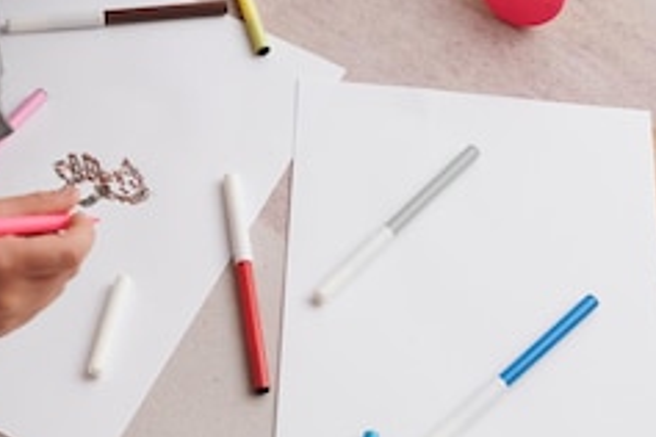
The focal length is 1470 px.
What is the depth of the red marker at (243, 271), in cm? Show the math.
Edges: (230, 173), (261, 395)
Actual size across the view ≈ 15.5 cm
Size in pixels = √((261 − 230)² + (395 − 173)²) = 224 px
Depth = focal length × actual size / size in pixels = 1470 × 15.5 / 224 = 101.7 cm
